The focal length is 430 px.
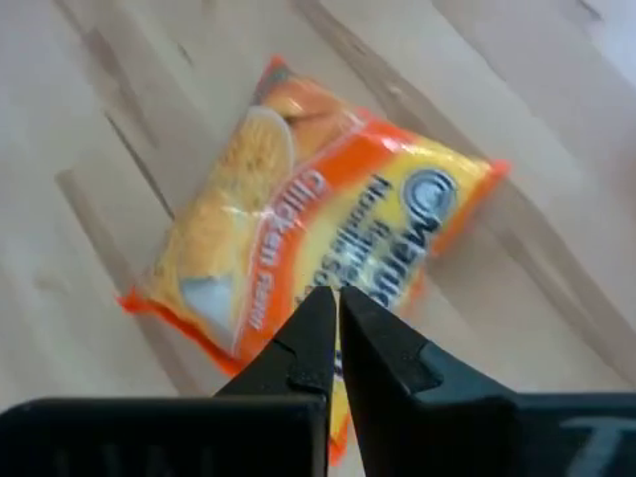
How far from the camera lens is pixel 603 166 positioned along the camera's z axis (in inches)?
7.91

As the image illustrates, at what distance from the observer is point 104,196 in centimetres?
22.4

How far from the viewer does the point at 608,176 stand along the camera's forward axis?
0.656 ft

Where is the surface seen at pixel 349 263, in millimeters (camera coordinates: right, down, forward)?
(12, 10, 176)

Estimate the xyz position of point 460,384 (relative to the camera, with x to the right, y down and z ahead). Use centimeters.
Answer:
(2.0, 2.1, 6.2)

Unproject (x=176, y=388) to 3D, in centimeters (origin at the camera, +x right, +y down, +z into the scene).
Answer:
(-6.8, 7.2, 20.5)

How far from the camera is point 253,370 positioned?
0.065 m

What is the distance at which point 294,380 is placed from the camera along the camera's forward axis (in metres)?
0.062

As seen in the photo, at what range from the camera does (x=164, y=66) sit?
23.2 centimetres

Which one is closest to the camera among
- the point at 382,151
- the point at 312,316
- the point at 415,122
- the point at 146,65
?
the point at 312,316

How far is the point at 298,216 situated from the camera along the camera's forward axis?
179 millimetres

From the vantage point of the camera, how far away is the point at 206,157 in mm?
222

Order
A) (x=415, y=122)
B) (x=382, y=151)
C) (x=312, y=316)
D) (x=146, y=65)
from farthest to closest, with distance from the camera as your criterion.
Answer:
(x=146, y=65) → (x=415, y=122) → (x=382, y=151) → (x=312, y=316)

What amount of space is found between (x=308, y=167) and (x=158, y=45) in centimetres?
12.8

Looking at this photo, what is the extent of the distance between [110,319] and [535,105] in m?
0.233

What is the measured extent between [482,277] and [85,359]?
19.7cm

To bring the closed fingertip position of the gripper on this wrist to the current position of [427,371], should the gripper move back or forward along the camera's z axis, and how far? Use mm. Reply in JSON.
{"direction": "back", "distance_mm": 43}

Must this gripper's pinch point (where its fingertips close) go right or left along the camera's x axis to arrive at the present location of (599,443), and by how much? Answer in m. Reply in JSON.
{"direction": "right", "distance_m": 0.018}

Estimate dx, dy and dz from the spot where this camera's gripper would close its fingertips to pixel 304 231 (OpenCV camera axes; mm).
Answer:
(-12, -21, 69)

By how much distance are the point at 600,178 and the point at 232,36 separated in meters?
0.195

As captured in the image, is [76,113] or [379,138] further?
[76,113]

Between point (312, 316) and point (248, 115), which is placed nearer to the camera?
point (312, 316)

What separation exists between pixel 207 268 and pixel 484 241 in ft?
0.410

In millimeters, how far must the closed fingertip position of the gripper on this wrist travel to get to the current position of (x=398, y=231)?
72

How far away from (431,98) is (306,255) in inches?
4.08

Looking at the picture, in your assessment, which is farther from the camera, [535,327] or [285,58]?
[285,58]

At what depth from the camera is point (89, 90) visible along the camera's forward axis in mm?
235
